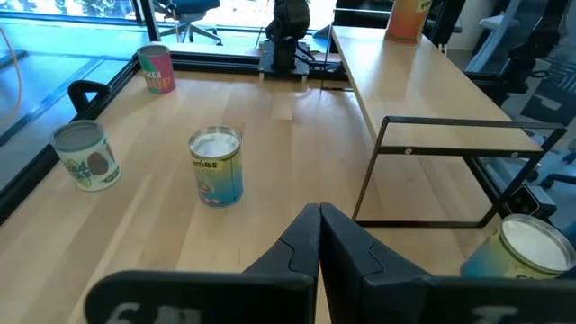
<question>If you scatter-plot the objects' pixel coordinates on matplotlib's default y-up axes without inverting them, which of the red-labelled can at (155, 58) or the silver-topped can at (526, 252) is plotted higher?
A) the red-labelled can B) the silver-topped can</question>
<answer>B</answer>
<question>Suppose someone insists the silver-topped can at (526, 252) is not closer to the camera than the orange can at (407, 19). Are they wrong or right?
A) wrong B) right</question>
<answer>A</answer>
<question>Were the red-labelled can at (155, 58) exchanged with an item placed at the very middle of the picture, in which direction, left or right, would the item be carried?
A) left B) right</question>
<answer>A</answer>
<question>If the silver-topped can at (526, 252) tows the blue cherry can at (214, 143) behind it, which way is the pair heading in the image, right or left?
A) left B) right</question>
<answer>B</answer>
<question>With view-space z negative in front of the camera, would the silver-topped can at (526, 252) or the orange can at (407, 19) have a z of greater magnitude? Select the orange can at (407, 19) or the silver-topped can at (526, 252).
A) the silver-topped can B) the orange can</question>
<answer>B</answer>
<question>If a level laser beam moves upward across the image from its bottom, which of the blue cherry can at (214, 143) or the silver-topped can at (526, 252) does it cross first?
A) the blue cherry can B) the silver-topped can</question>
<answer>B</answer>
